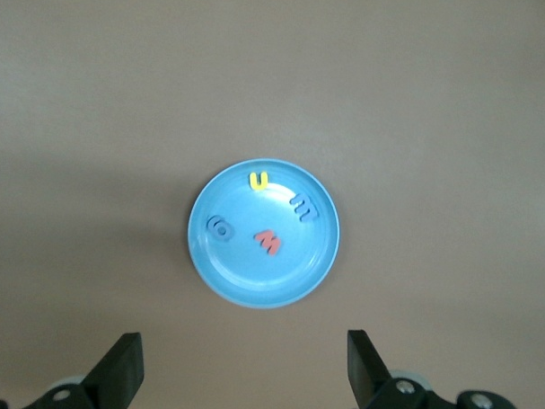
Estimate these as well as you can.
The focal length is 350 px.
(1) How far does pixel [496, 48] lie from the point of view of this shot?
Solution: 18.3 inches
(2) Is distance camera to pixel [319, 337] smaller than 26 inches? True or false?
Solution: true
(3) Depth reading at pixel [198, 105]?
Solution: 17.7 inches
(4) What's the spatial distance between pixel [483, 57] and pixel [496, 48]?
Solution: 0.8 inches
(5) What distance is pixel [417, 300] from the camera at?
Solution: 19.6 inches
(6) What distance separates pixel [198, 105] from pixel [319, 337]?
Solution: 14.1 inches
